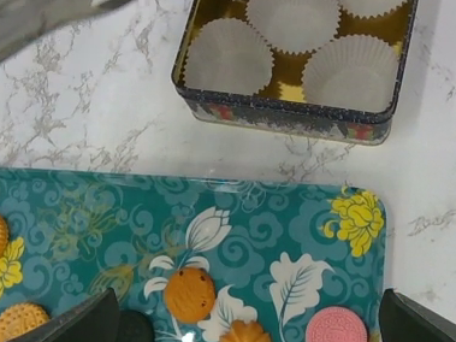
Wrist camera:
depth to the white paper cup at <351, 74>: 14.9 inches
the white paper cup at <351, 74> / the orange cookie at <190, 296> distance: 8.6 inches
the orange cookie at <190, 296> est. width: 1.6 inches
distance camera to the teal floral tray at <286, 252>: 14.5 inches
